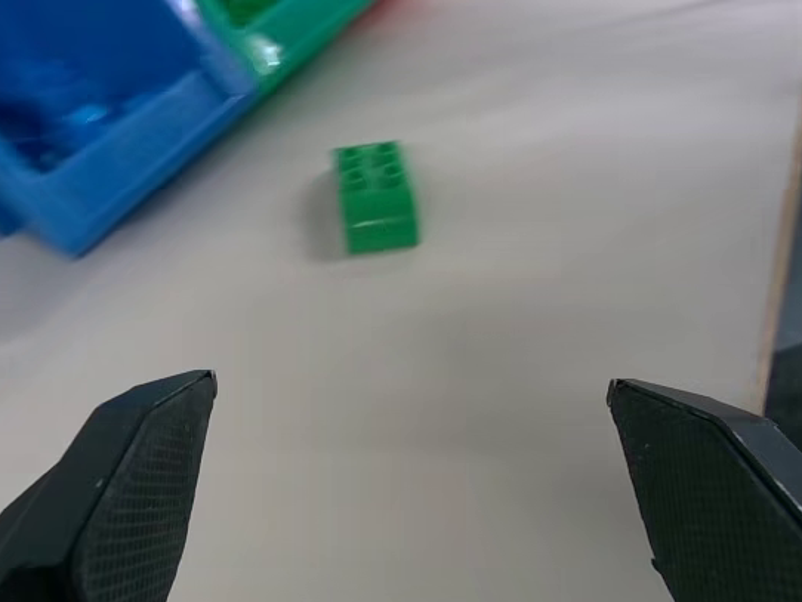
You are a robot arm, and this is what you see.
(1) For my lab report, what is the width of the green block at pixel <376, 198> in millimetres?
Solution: Looks like 29 mm.
